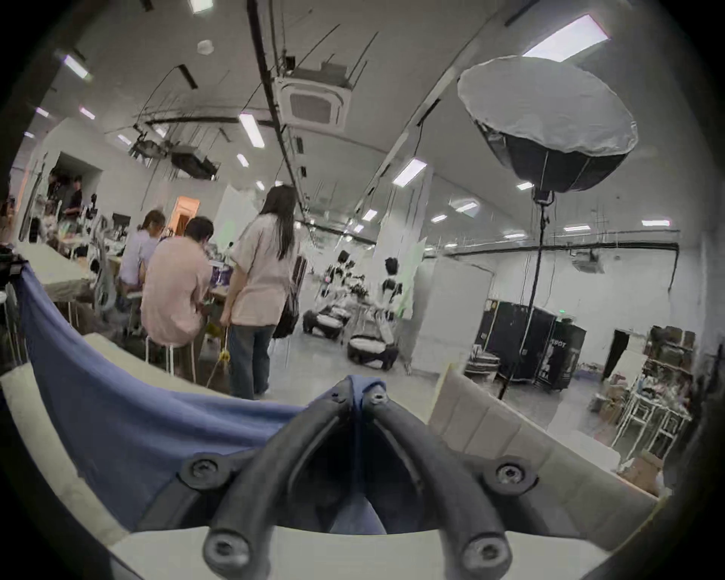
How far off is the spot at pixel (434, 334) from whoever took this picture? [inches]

114.5 inches

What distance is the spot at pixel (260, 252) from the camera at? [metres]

1.040 metres

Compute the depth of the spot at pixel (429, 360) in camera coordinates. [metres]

2.914 metres

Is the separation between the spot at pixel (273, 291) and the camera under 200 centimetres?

yes

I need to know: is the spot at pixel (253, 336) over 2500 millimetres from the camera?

no

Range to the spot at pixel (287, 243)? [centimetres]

115.0 centimetres

